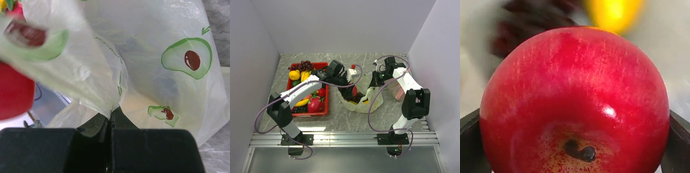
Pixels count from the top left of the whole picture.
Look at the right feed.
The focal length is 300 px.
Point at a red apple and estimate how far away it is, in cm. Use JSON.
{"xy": [575, 116], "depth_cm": 10.0}
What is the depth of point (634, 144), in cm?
10.5
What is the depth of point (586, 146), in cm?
10.5
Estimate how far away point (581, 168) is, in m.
0.11
